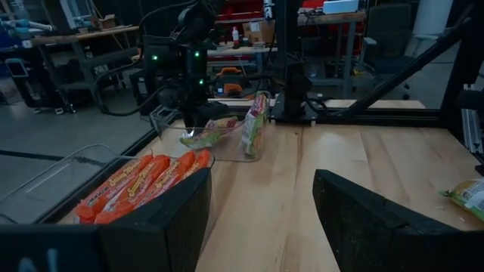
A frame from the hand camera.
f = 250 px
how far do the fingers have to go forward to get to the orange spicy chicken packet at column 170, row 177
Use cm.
18.6 cm.
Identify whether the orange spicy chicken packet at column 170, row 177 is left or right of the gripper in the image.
Left.
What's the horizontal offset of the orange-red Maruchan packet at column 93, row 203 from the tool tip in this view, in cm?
Left 18.9 cm.
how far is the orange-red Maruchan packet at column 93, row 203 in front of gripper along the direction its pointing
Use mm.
148 mm.
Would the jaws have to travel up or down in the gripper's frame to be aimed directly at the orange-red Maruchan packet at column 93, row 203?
Down.
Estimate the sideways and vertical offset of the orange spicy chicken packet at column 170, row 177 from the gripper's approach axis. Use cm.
Left 10.6 cm, down 10.1 cm.
